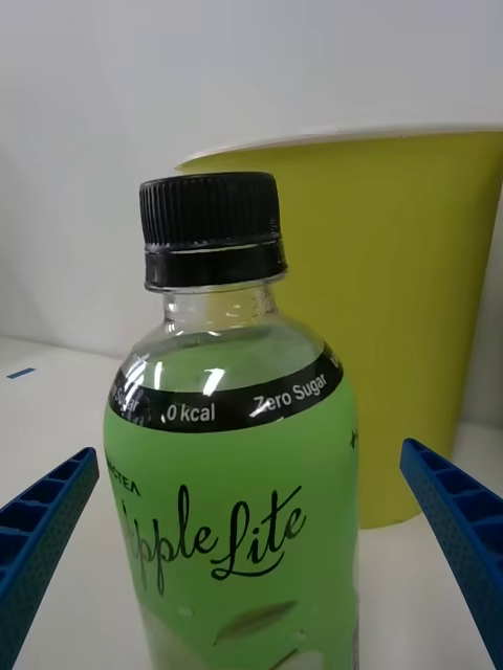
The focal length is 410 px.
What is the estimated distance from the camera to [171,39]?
401mm

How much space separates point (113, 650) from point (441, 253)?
0.255m

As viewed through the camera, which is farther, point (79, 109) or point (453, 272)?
point (79, 109)

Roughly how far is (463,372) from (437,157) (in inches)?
5.53

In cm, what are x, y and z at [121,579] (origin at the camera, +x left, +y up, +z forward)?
(7.5, -14.3, 23.8)

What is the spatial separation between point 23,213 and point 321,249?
0.595 m

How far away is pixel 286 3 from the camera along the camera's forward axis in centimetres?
33.4

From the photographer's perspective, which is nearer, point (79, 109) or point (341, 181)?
point (341, 181)

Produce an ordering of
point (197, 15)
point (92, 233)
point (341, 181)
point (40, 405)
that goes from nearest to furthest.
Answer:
point (341, 181), point (197, 15), point (40, 405), point (92, 233)

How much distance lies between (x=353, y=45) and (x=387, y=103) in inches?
2.05

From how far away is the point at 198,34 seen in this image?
0.384 metres

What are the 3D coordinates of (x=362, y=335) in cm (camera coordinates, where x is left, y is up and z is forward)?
(-6.0, 0.0, 21.9)

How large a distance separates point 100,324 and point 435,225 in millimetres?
536

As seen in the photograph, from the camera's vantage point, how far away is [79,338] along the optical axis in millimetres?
669

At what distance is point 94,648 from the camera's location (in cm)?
20.1

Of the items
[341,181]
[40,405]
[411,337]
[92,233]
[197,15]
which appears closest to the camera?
[341,181]

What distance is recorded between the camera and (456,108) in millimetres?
299

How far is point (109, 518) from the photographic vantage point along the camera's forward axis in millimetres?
288

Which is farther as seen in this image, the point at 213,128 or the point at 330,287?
the point at 213,128

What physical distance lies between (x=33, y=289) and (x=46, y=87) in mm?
316

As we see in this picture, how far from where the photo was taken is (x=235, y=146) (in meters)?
0.404

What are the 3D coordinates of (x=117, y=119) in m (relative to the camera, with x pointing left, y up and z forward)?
(0.153, 0.251, 0.472)

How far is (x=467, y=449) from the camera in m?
0.332
